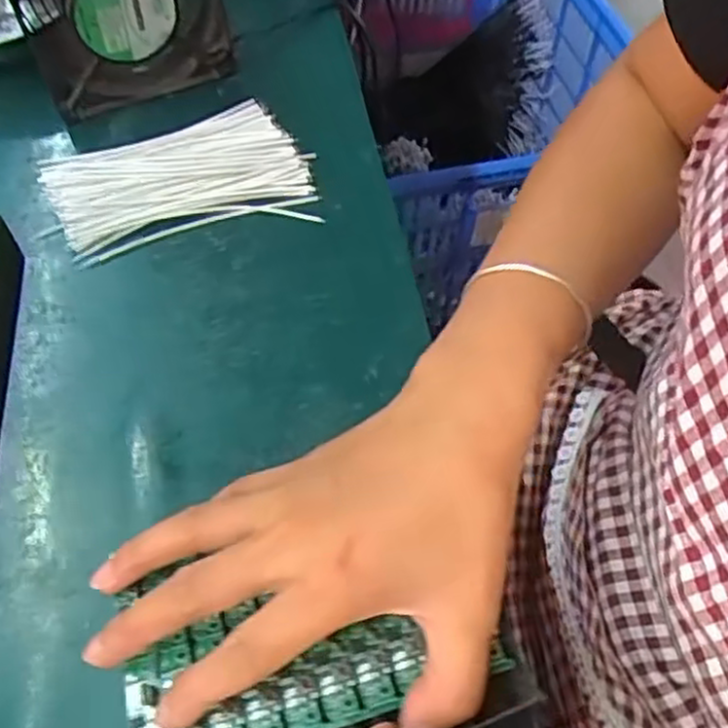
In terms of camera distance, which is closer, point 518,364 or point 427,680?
point 427,680

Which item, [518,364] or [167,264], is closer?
[518,364]

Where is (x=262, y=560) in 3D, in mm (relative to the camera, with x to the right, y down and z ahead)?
(-36, 70, 268)

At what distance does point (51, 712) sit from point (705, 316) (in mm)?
282

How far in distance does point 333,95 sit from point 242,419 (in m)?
0.244

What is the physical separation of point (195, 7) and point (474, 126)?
2.904 feet

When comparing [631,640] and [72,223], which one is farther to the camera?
[72,223]

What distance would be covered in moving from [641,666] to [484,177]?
0.657 m

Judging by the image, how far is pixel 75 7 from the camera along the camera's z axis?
44.5 cm

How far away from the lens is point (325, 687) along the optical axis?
27.6 cm

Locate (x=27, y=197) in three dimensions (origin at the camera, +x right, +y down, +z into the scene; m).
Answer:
(-0.201, -0.100, 0.451)

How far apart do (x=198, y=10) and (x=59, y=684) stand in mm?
431

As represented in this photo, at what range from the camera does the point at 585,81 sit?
45.76 inches

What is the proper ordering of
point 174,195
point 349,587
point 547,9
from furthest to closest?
point 547,9, point 174,195, point 349,587

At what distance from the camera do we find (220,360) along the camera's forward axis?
1.281ft

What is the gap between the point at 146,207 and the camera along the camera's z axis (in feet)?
1.437

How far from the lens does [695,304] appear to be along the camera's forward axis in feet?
0.786

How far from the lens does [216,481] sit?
1.169ft

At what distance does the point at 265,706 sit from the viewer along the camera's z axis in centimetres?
27.5

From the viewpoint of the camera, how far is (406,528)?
0.838ft

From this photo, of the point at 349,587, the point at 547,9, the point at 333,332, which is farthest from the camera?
the point at 547,9

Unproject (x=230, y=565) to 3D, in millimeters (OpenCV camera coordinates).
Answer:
(-48, 72, 269)

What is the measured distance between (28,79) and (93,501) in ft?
1.041
